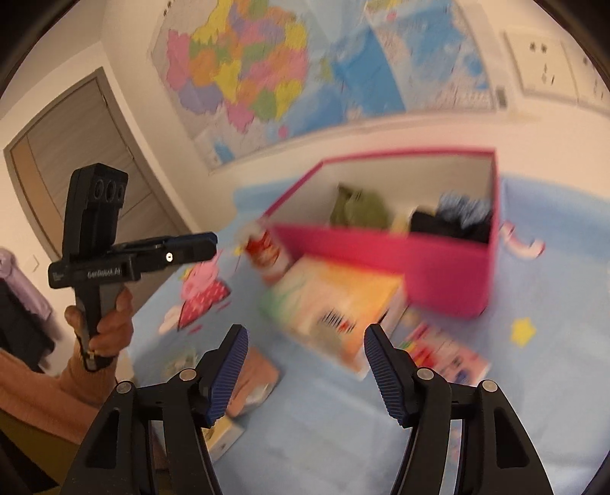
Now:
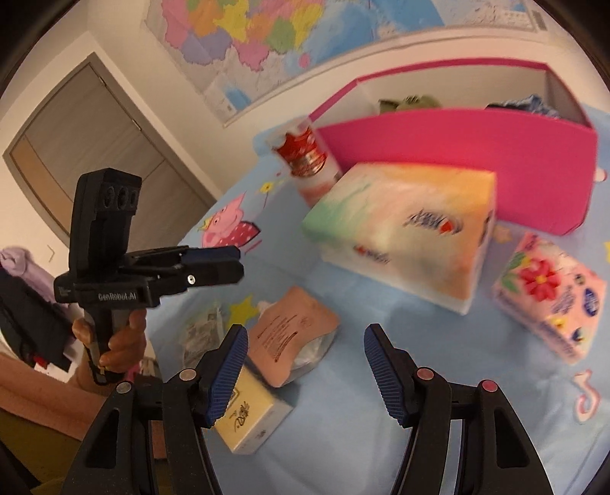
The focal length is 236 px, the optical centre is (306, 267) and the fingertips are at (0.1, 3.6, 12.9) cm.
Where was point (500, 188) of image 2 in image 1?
[408, 286]
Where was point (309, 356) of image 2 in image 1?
[256, 397]
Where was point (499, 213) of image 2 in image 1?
[410, 301]
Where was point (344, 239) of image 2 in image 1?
[282, 323]
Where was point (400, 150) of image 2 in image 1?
[335, 251]
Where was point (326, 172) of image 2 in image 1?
[278, 264]
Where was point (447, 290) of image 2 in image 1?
[345, 365]
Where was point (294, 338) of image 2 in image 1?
[248, 383]
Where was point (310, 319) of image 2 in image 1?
[259, 370]
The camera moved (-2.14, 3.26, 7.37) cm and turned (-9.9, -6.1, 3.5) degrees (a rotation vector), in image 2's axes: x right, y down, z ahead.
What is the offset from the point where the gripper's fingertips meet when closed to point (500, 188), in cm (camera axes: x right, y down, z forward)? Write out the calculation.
Match in image 1: (408, 286)
Lens distortion: too large to triangulate
Estimated depth ~ 11.7 cm
Right of the camera ~ 13.7 cm
Down from the camera ~ -5.6 cm
Offset = (right, down, depth) - fingertips = (13.7, -5.6, 11.7) - (0.1, 3.6, 12.9) = (13.6, -9.2, -1.2) cm
Is that point where the fingertips would close? no
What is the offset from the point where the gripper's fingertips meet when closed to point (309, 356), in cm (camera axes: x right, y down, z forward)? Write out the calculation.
Match in image 1: (256, 397)
Lens distortion: too large to triangulate
Estimated depth ~ 15.2 cm
Right of the camera ~ 0.2 cm
Down from the camera ~ 6.0 cm
Offset = (right, down, depth) - fingertips = (0.2, 6.0, 15.2) - (0.1, 3.6, 12.9) = (0.1, 2.4, 2.3) cm
Is that point where the fingertips would close? no
